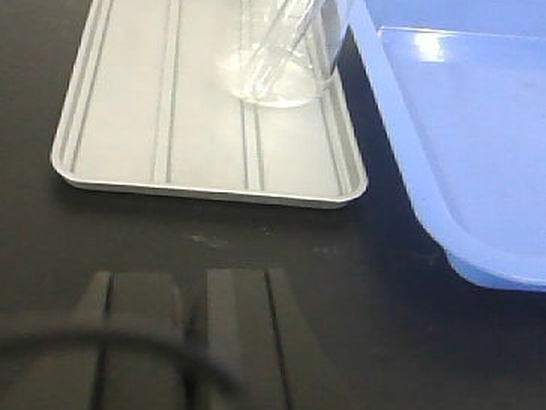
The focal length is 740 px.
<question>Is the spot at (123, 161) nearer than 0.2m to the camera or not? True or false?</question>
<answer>false</answer>
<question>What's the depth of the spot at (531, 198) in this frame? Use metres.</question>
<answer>~0.379m</answer>
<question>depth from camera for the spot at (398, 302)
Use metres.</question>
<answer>~0.309m</answer>
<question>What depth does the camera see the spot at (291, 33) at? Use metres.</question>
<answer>~0.373m</answer>
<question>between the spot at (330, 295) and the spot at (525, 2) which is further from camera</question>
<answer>the spot at (525, 2)</answer>
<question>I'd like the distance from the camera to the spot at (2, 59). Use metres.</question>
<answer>~0.397m</answer>
